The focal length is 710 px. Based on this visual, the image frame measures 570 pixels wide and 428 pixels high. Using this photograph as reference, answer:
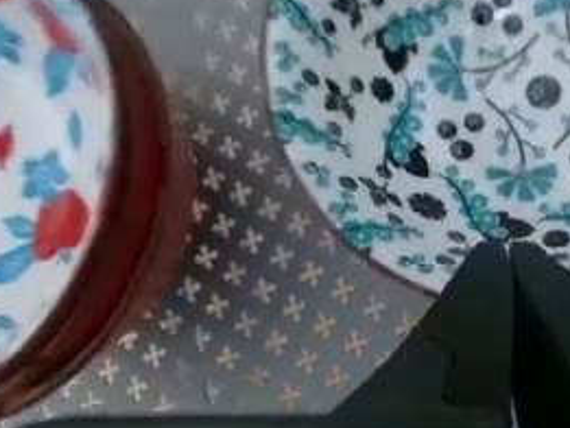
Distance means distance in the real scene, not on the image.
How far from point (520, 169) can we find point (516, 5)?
1.77 inches

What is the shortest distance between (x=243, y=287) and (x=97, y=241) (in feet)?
0.247

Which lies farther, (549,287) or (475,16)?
(475,16)

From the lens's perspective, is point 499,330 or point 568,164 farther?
point 568,164

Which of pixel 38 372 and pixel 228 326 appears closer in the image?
pixel 38 372

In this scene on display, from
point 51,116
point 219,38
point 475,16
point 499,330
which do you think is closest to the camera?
point 499,330

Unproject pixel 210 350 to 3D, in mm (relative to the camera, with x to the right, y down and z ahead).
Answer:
(-21, 41, 230)

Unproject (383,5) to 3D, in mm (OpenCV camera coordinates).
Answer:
(25, -53, 176)

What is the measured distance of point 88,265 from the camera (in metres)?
0.160

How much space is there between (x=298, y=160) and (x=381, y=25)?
0.051m

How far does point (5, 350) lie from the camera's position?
0.160m

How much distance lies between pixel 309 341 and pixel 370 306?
2.1cm

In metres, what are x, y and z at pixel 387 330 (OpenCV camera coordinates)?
(0.030, 0.034, 0.207)

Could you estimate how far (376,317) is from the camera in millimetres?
209

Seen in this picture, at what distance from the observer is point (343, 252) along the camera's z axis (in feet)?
0.708

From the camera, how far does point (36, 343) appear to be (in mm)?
161

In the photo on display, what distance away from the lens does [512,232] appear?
0.164m

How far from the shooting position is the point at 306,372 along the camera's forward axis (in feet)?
0.708

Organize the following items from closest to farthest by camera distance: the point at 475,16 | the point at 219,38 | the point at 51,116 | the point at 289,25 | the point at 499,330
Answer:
the point at 499,330, the point at 289,25, the point at 475,16, the point at 51,116, the point at 219,38

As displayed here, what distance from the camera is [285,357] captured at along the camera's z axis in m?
0.219

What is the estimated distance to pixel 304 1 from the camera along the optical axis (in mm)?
160

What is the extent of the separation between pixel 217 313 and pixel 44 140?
71 millimetres

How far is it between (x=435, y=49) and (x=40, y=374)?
0.395 ft
